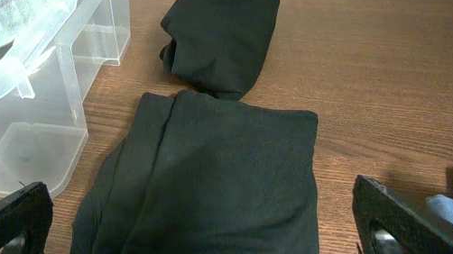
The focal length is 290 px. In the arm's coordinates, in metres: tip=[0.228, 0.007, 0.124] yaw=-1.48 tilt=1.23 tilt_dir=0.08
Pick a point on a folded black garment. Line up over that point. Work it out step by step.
Folded black garment: pixel (210, 173)
Where the gripper would land: below the picture
Error right in the picture ≈ 0.019 m
Error up in the picture ≈ 0.076 m
Picture right, in the arm's axes = (cos(yaw), sin(yaw)) = (cos(-1.48), sin(-1.48)) = (0.091, -0.996)
Picture up, in the arm's axes = (-sin(yaw), cos(yaw)) = (0.996, 0.091)
Move = error right × picture right + error up × picture up = 0.019 × (0.091, -0.996) + 0.076 × (0.996, 0.091) = (0.077, -0.012) m
Goal = tip + move = (0.228, 0.007) + (0.077, -0.012) = (0.305, -0.005) m
Length of the move = √(0.077² + (-0.012)²) = 0.078 m
Lined up before moving (within 0.02 m)? 0.078 ≥ 0.02, so no
